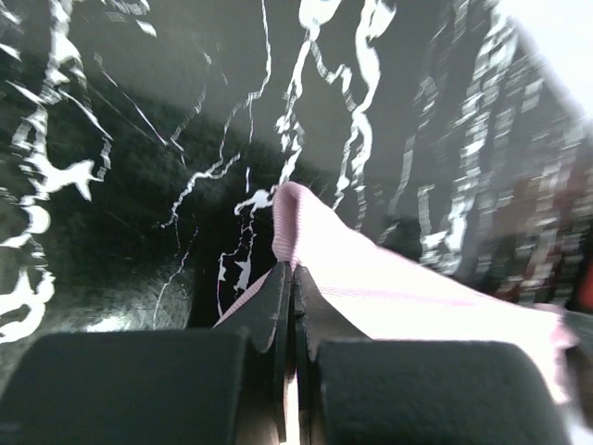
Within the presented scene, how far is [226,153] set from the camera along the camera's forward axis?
0.545ft

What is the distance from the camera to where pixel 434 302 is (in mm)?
231

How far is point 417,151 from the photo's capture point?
9.83 inches

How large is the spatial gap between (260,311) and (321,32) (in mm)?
154

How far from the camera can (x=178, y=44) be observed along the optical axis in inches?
5.70

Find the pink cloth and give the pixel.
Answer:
[408, 297]

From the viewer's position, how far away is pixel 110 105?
0.442 ft

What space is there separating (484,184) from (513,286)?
5.95 inches

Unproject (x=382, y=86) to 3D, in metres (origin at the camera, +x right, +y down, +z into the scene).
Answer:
(0.051, -0.084, 0.218)

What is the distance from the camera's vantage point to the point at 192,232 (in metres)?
0.163

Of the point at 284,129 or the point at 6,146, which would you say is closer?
the point at 6,146

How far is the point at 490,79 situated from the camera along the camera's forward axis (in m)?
0.290

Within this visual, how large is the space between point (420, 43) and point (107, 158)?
201mm

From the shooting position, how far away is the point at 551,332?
32.8cm

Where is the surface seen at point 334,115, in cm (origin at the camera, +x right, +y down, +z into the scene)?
(2.1, -6.1, 20.0)

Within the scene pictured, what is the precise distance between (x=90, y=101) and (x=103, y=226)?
0.047 meters

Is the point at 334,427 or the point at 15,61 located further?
the point at 15,61

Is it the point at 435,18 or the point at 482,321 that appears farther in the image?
the point at 482,321
